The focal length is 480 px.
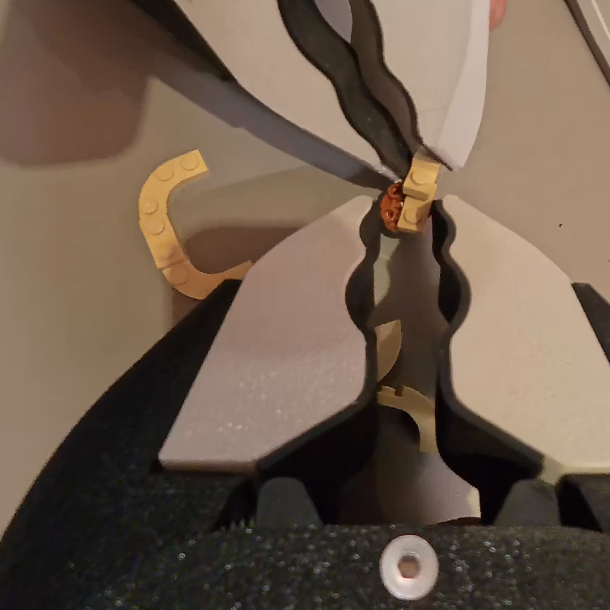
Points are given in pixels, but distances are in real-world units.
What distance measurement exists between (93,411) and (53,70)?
13.7cm

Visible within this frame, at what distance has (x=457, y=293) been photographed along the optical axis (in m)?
0.093

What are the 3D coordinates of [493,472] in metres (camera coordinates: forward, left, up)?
(0.070, -0.028, -0.024)

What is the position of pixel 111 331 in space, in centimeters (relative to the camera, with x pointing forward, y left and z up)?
(15.8, 5.3, -0.6)

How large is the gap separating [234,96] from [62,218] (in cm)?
6.5

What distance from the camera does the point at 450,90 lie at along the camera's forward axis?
0.101 meters

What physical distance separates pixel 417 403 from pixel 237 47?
4.21 inches

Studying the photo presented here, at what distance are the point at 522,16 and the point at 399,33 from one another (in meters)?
0.103

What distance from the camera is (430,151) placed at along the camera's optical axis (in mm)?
119

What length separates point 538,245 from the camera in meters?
0.149

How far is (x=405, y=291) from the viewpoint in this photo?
15.2 cm

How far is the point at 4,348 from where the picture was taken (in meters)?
0.160

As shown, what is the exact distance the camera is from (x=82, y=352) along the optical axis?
0.519 feet

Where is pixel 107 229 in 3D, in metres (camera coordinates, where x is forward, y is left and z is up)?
(0.161, 0.057, 0.025)

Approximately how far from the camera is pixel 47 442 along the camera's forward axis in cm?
15.6

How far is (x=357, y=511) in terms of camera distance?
0.483 ft
